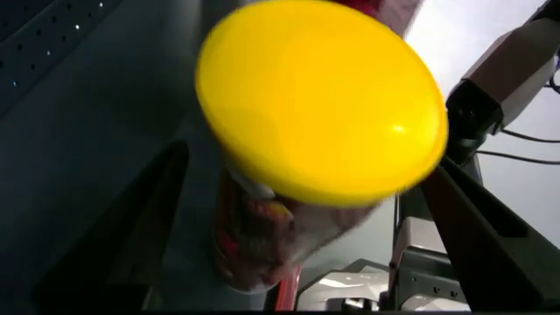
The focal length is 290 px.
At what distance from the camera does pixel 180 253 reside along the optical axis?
0.785 feet

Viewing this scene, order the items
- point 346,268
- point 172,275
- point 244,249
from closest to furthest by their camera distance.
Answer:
point 244,249
point 172,275
point 346,268

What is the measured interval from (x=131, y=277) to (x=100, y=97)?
0.296 meters

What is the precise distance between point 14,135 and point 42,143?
2.7cm

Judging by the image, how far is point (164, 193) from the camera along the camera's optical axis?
9.7 cm

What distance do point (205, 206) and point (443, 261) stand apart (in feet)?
1.301

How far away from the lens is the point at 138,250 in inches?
3.21

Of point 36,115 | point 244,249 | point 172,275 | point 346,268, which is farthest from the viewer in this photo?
point 346,268

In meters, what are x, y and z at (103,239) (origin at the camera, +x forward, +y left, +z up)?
(0.076, 0.046, -0.020)

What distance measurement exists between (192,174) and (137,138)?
0.229 feet

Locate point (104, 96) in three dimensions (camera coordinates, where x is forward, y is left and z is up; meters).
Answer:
(0.310, 0.189, 0.075)

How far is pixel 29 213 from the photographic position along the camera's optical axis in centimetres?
23.7

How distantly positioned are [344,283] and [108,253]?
1032mm

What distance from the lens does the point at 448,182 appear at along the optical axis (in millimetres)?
100

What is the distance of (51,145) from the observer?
26.9 centimetres

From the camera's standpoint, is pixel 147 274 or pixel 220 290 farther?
pixel 220 290

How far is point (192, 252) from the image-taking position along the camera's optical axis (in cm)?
24.1

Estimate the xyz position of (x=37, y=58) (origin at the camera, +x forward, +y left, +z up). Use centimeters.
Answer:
(29.9, 25.3, 11.3)

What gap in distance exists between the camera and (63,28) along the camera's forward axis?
1.056 ft

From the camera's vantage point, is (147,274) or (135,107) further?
(135,107)

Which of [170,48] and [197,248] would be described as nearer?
[197,248]

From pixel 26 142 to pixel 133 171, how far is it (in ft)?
0.335

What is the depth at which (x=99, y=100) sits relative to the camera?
30.6cm
